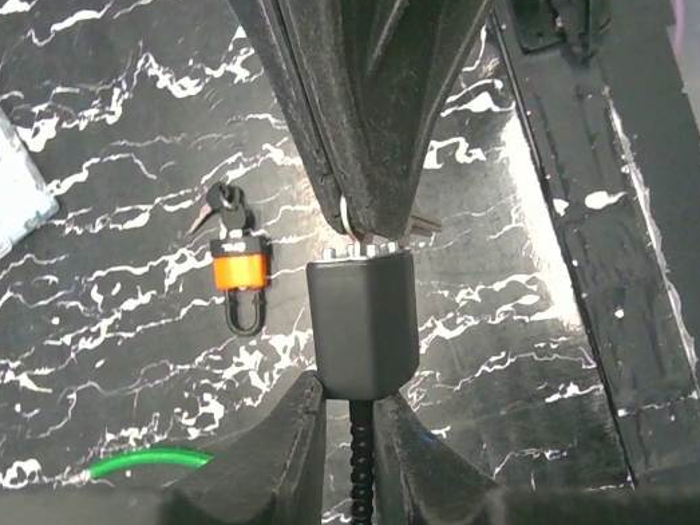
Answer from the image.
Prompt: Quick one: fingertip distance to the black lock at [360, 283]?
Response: It's 3.7 cm.

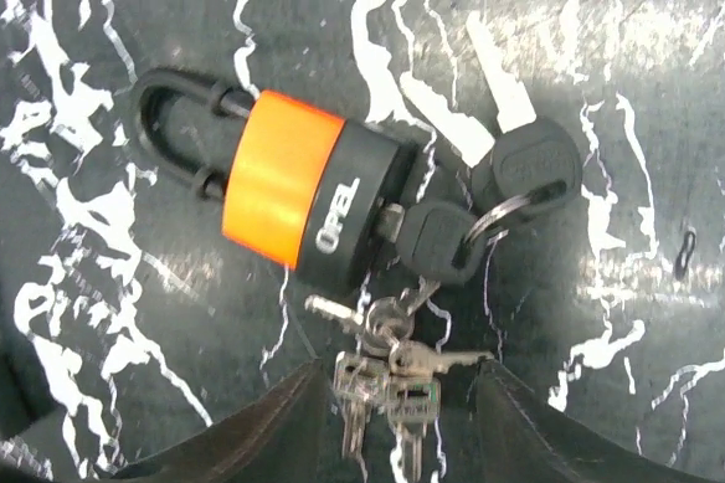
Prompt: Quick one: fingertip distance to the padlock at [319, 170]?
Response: It's 5.5 cm.

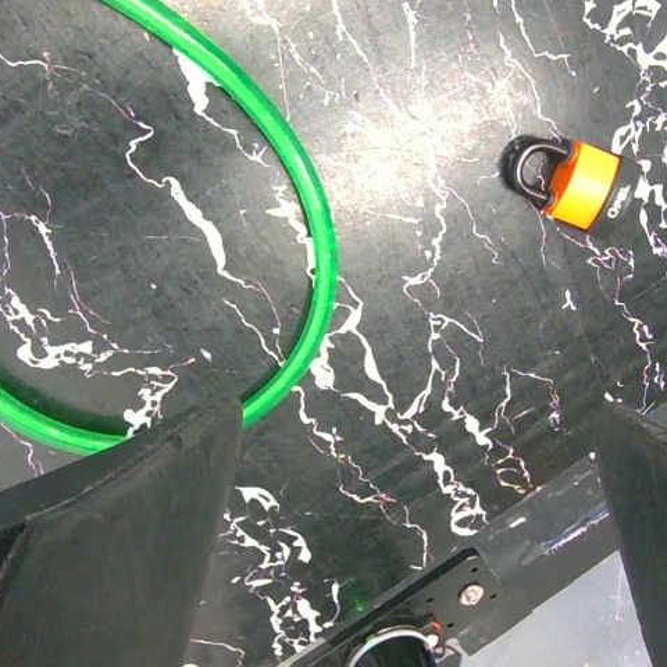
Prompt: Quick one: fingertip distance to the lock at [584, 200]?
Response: It's 21.9 cm.

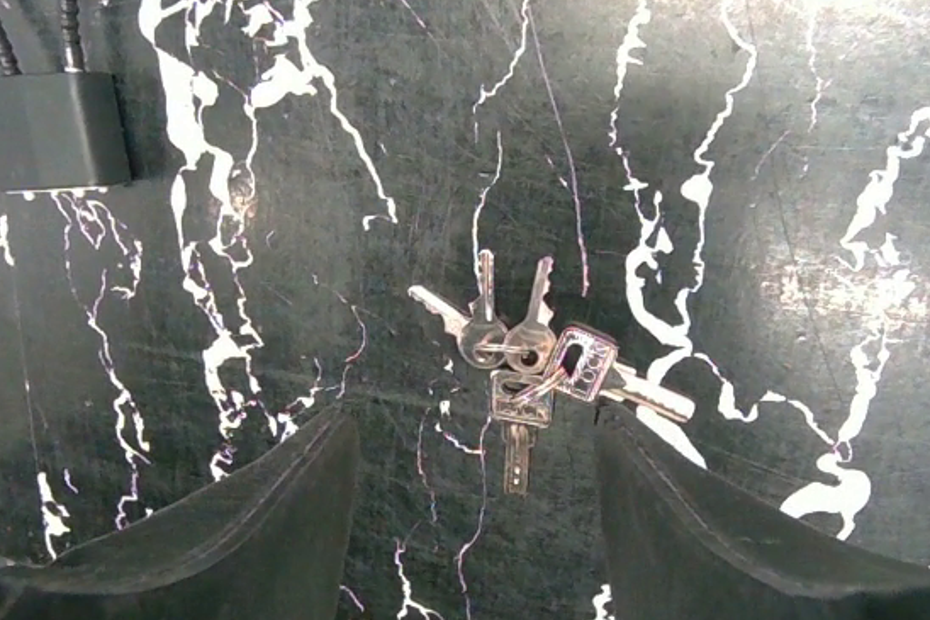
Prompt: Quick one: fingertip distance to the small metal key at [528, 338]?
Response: It's 5.8 cm.

